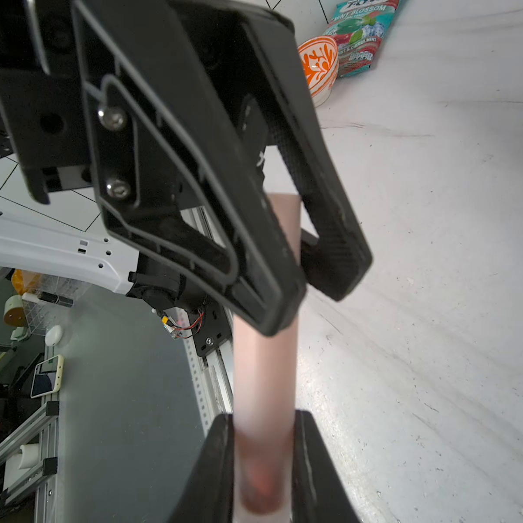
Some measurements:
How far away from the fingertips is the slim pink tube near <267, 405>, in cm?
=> Approx. 1.8 centimeters
